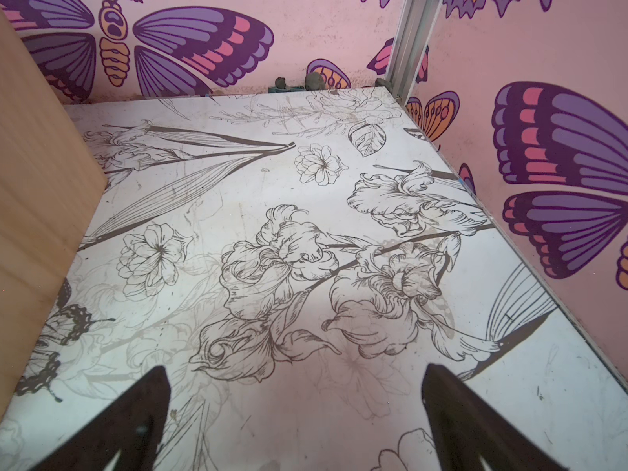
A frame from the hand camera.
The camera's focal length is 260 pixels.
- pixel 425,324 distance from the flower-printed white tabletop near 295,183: 16.0 cm.
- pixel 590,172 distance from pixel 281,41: 36.1 cm.
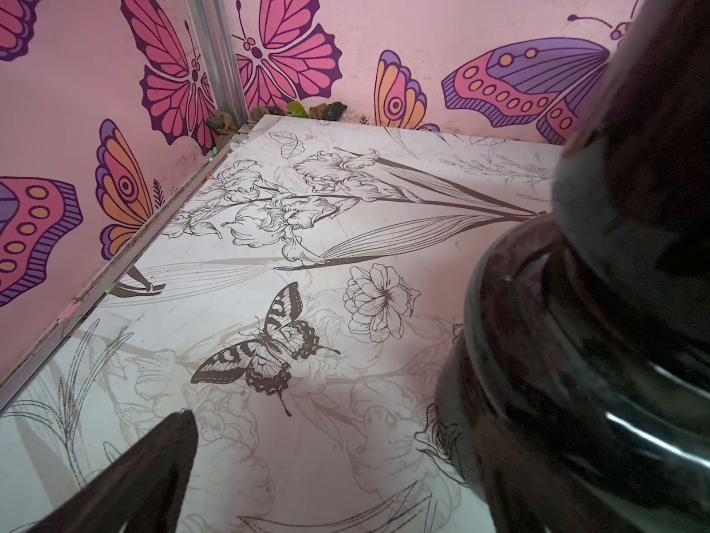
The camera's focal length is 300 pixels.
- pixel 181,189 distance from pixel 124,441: 29.5 cm.
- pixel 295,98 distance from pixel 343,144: 13.0 cm.
